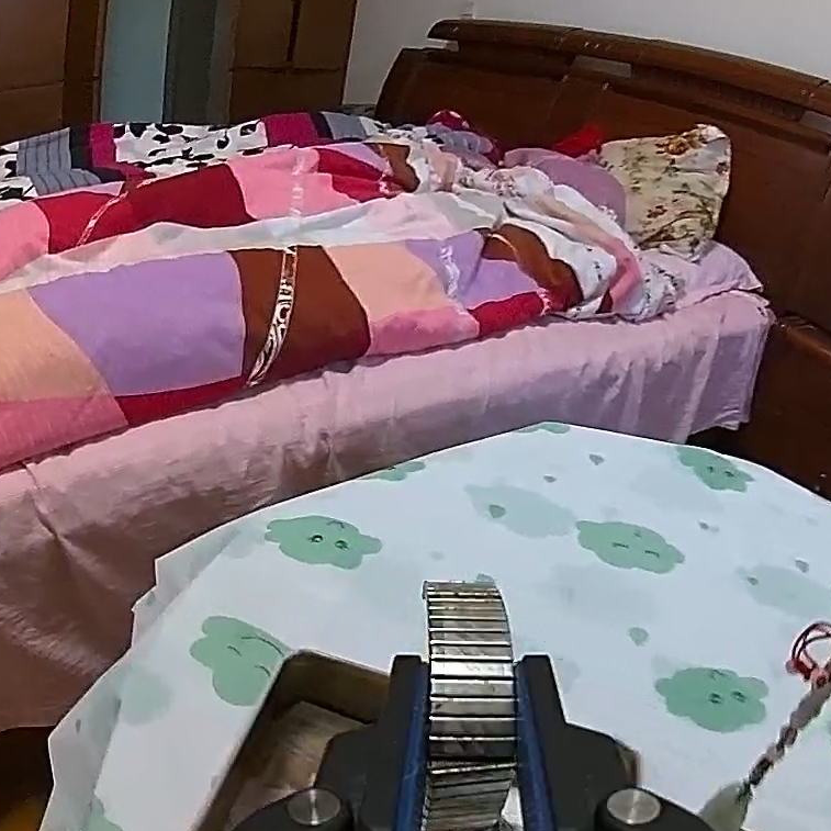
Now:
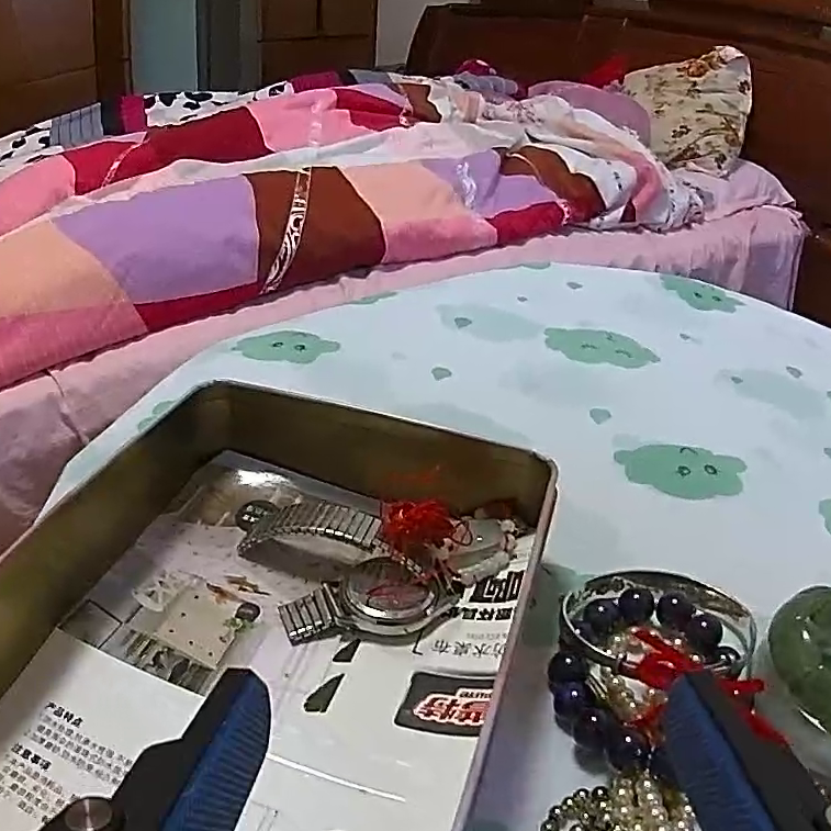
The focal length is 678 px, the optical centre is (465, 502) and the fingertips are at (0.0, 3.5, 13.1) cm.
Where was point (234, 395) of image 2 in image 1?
[316, 663]
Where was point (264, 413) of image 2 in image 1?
[334, 669]
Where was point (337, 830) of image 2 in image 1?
out of view
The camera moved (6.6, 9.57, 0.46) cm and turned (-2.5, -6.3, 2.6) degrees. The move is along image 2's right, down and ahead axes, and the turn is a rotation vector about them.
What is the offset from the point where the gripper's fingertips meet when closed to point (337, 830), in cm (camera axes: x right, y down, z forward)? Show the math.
Match in image 1: out of view, so can't triangulate
Depth by eye: about 16.1 cm
Right of the camera: about -3.4 cm
Down from the camera: about 8.6 cm
From the fingertips = (right, down, depth) - fingertips = (-3.4, 8.6, 16.1) - (0.0, 3.5, 13.1) = (-3.4, 5.1, 3.0) cm
Is that point where the fingertips would close? no
